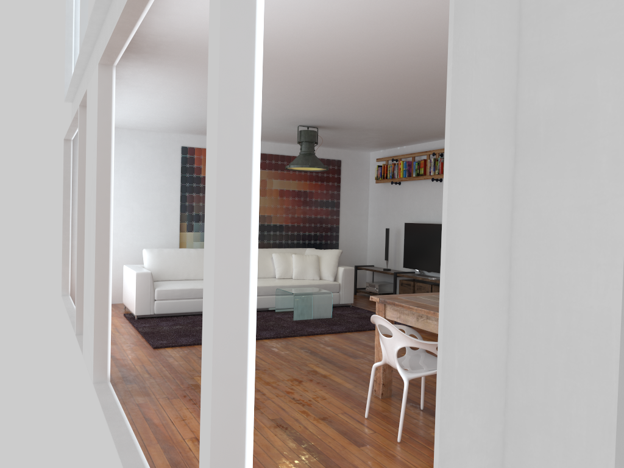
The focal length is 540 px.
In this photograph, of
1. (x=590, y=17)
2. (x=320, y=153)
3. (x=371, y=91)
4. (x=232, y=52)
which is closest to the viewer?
(x=590, y=17)

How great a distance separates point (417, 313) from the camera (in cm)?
359

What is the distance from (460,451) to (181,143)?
314 inches

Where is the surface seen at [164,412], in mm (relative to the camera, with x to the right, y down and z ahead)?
(-963, 1166, 3536)

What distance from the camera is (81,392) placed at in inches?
318

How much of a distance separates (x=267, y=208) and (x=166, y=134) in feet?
6.38

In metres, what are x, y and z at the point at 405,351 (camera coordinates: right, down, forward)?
(0.93, 1.17, 5.38)

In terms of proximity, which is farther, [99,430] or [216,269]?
[99,430]

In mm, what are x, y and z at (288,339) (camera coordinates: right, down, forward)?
(-250, 1125, 5749)

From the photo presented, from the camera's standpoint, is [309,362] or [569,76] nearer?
[569,76]

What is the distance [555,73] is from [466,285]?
0.77 feet

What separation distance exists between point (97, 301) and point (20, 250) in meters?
5.64

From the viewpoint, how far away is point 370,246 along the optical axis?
9606 mm

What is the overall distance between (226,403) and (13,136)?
8.42 m

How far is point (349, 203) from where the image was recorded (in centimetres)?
948

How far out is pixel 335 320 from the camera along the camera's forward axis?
22.4 feet

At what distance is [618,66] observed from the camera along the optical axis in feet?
1.62

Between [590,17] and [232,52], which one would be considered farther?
[232,52]

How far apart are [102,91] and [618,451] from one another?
11.9 feet

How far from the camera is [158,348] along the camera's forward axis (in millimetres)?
5203

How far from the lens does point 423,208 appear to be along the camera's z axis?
8324mm

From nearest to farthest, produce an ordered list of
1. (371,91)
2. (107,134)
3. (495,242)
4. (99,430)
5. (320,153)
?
(495,242)
(107,134)
(371,91)
(99,430)
(320,153)

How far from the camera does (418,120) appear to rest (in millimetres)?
6512
